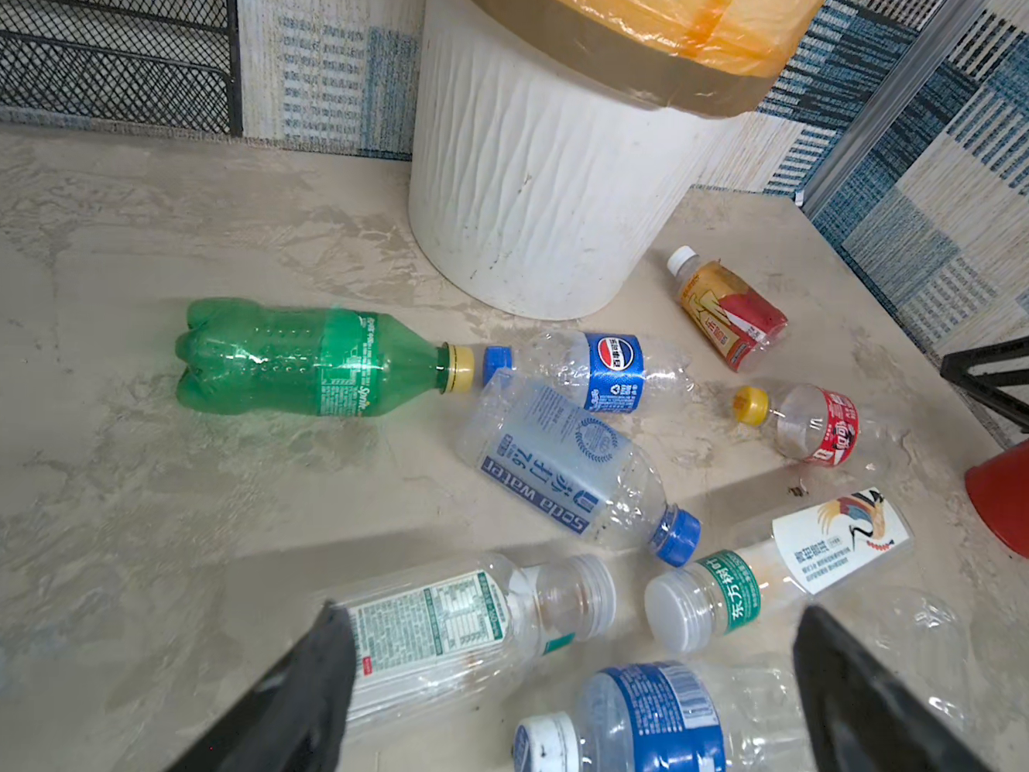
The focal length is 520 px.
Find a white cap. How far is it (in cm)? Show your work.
Position in the image: (543, 752)
Edges: (514, 764), (579, 755)
Size in the image = √((579 - 514)² + (764 - 755)²) = 66 px
True size ≈ 2.9 cm
Depth = focal length · true size / size in the image = 520 · 2.9 / 66 = 22.8 cm
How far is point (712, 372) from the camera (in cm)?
49.9
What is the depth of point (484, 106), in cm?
32.8
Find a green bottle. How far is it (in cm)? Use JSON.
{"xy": [317, 361], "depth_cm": 29.1}
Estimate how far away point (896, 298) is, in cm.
76.6
